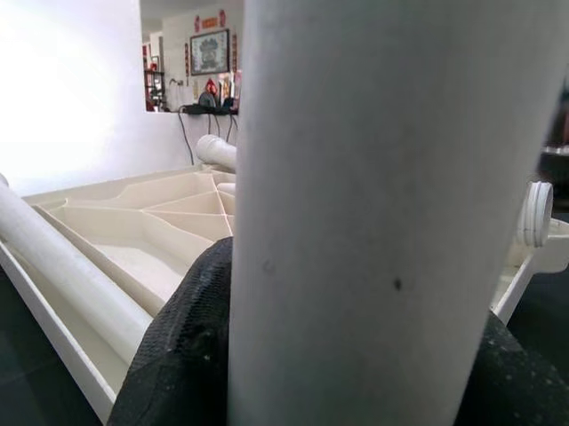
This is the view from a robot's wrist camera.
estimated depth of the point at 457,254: 5.6 cm
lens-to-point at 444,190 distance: 5.2 cm
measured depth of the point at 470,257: 5.6 cm
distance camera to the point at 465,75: 4.8 cm
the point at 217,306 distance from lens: 6.3 cm
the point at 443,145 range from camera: 5.0 cm
